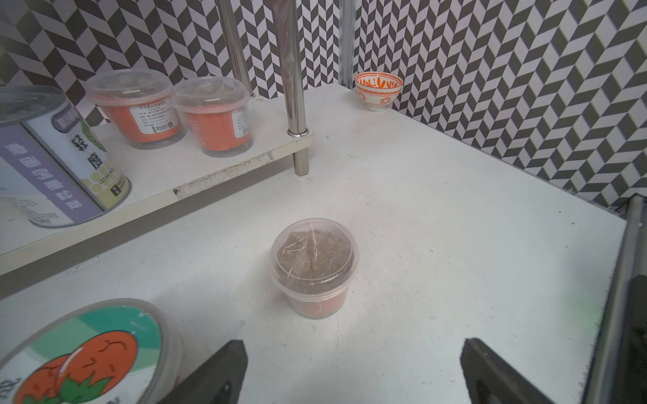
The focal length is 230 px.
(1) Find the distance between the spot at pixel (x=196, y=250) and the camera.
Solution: Around 0.265 m.
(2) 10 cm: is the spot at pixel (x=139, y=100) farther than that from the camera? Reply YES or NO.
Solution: YES
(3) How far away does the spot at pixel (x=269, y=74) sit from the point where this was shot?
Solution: About 0.571 m.
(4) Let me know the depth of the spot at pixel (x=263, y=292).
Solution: Around 0.236 m.
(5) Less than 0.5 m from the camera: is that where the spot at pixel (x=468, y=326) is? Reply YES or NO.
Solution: YES
